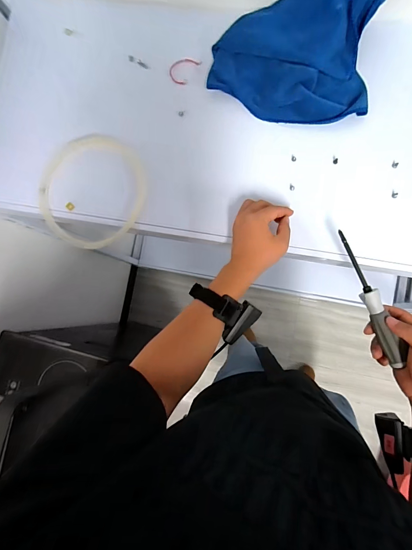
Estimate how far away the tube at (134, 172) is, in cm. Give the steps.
Edges: (92, 135), (92, 250)
True size: about 19.6 cm
Apparent size = 250 - 135 = 115 px
Focal length: about 300 px
Depth = focal length * true size / apparent size = 300 * 19.6 / 115 = 51.1 cm
